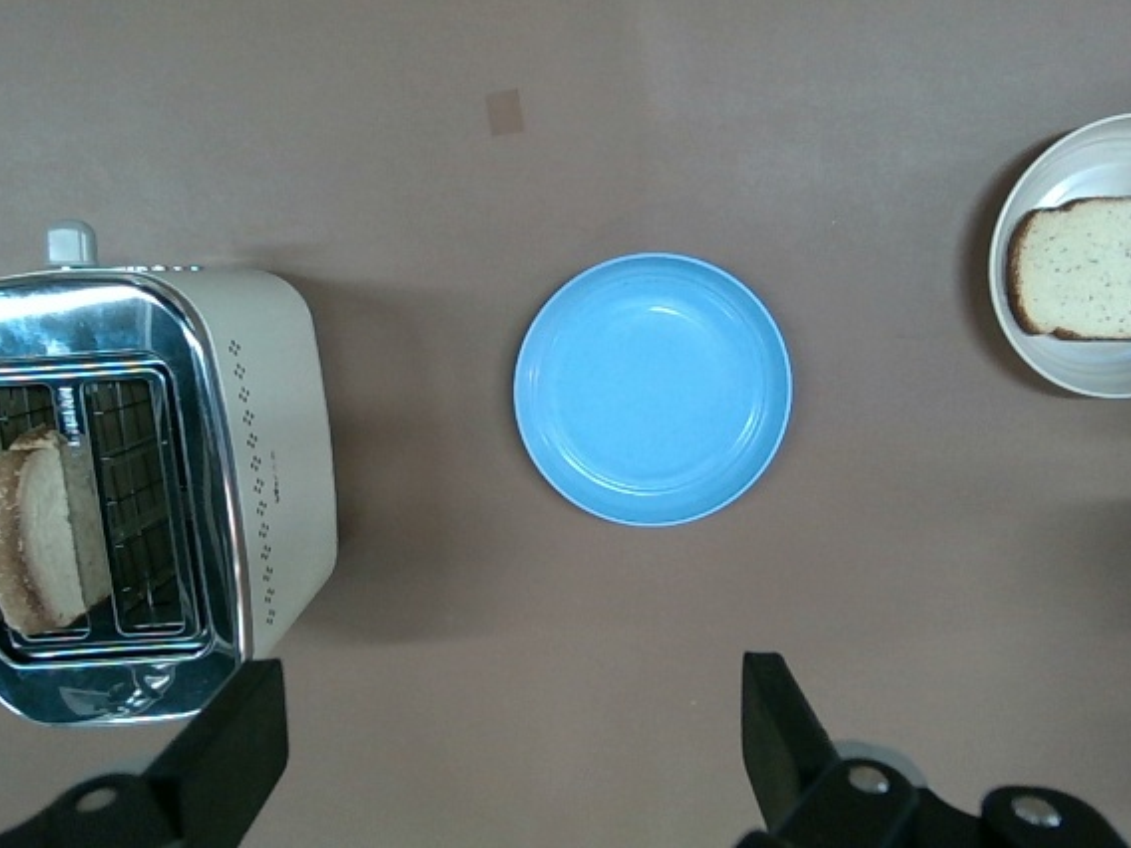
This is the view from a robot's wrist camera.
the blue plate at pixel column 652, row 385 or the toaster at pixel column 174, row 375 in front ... toaster
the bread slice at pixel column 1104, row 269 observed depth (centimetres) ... 54
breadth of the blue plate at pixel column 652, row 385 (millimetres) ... 200
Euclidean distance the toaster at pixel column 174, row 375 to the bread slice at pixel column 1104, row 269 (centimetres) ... 61
